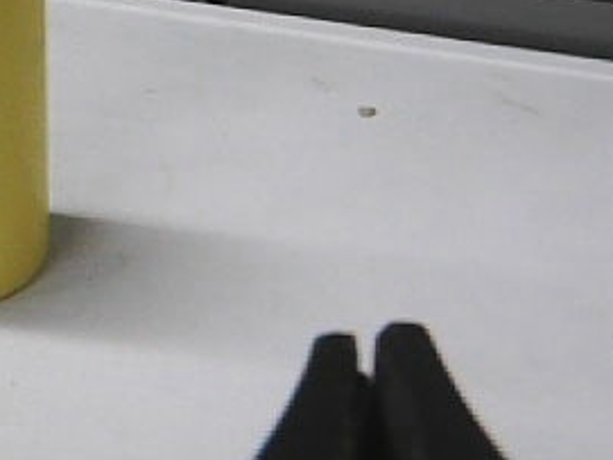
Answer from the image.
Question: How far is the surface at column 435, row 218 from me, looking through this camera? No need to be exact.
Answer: about 17 inches

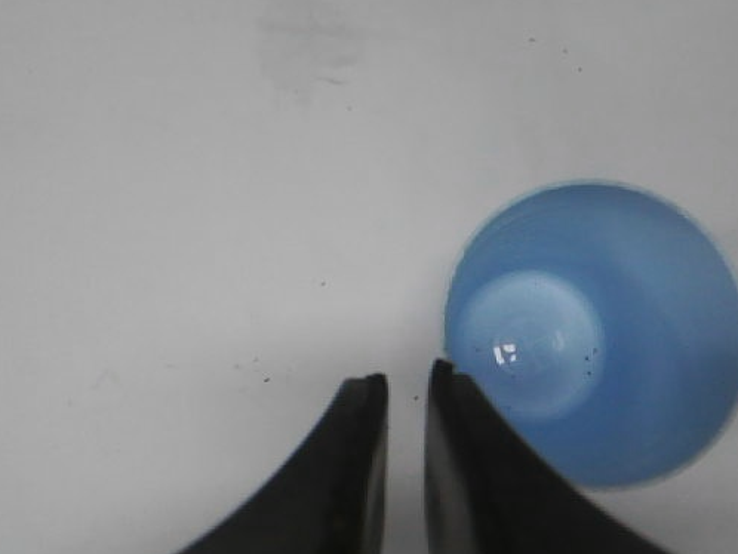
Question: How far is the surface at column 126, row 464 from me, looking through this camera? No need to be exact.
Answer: about 10 inches

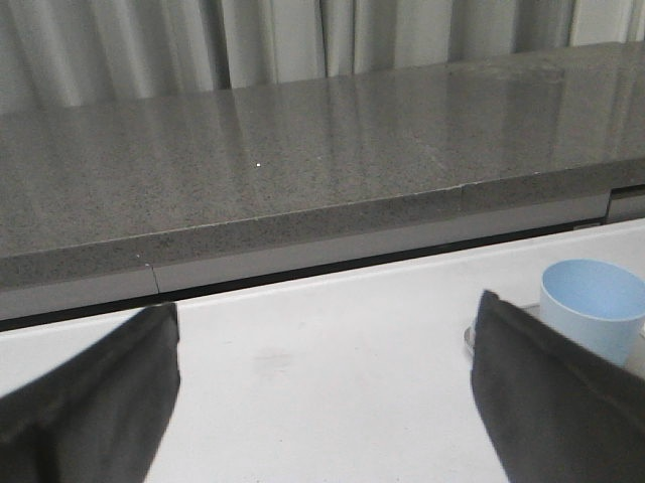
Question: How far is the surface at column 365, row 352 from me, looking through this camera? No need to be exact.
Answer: about 20 inches

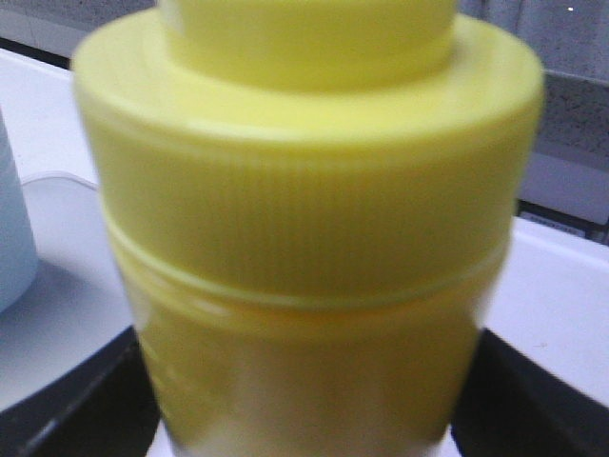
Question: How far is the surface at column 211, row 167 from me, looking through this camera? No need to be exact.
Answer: about 5 inches

